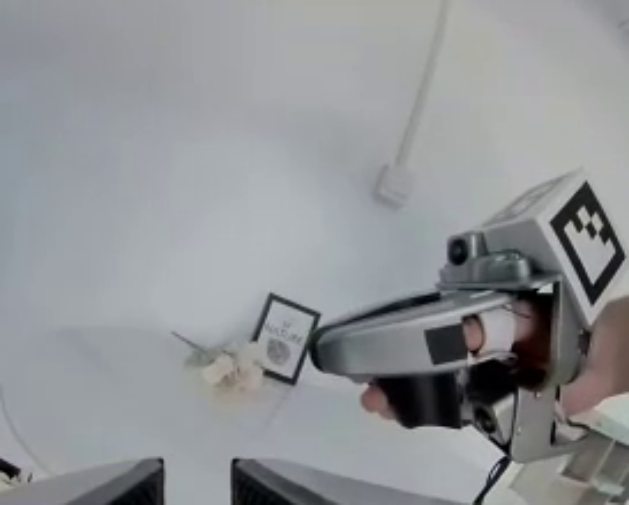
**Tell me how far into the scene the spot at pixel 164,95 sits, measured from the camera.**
850 millimetres.

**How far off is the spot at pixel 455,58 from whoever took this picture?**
1081 millimetres.

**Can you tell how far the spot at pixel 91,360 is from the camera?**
513 millimetres.

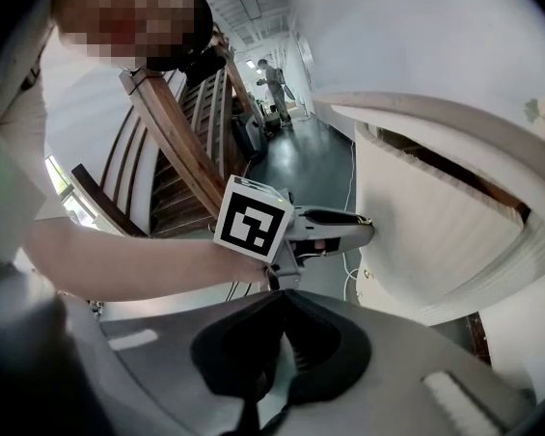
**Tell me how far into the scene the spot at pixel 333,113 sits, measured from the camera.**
1806 millimetres.

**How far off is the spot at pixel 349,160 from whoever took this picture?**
1389 millimetres.

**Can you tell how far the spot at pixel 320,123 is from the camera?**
2607 millimetres.

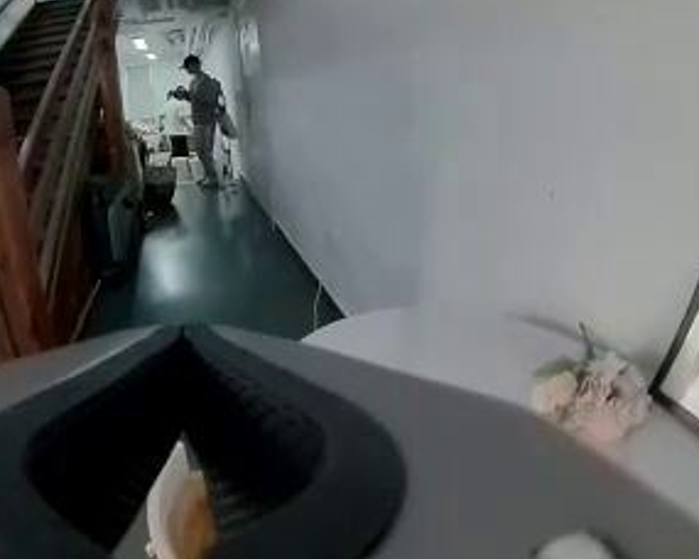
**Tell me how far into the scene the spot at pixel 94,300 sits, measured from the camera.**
1996 millimetres.

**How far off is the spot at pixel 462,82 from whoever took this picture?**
922 millimetres.

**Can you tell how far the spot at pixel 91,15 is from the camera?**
1720 millimetres.

